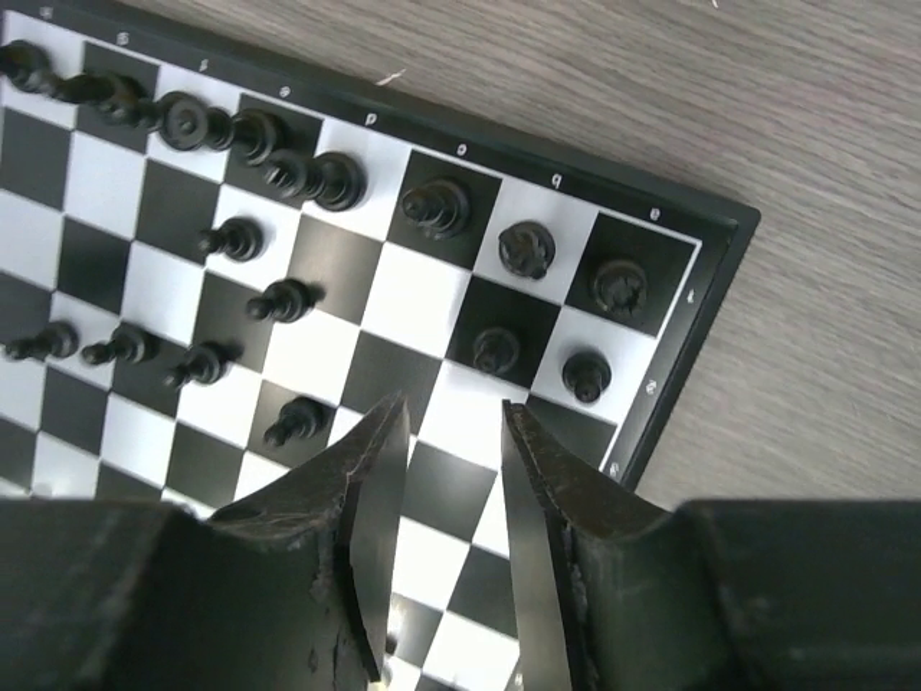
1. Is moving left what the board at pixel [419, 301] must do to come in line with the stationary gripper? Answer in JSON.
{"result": false}
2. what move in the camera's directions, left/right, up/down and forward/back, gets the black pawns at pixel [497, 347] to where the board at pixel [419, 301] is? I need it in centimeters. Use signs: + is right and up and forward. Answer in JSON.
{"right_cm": -2.6, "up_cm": 1.5, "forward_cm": 0.4}
